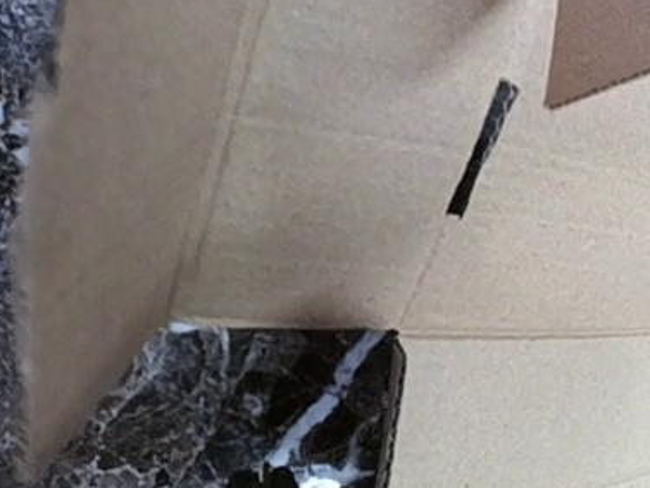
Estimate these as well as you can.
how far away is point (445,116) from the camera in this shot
11.0 centimeters
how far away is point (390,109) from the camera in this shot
10.6 centimeters
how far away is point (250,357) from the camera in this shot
14.3 centimeters
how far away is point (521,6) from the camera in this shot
10.1 centimeters
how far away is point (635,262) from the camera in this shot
15.5 centimeters
